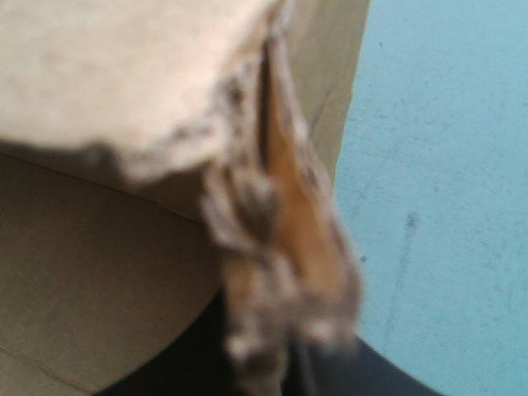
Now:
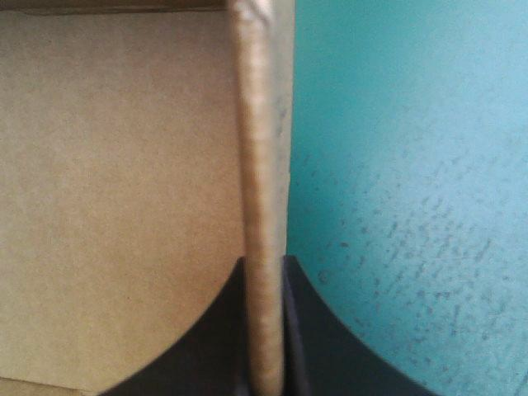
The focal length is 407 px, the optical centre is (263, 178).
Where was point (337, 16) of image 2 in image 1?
out of view
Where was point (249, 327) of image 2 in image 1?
on the gripper
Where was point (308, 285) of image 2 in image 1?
on the gripper
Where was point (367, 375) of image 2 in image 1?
on the gripper
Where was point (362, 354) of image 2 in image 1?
on the gripper
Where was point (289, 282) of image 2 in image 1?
on the gripper
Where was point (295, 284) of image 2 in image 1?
on the gripper
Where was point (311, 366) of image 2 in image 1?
on the gripper
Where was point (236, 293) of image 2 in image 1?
on the gripper
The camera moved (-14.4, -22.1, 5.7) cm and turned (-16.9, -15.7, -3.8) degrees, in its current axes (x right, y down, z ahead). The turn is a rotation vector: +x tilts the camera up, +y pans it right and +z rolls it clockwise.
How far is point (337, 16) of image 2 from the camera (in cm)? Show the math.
Same point in image 1: out of view, so can't triangulate
Estimated depth ≈ 29.8 cm
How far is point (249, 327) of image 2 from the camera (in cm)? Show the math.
Same point in image 1: it moves with the camera, so can't triangulate
Estimated depth ≈ 8.1 cm
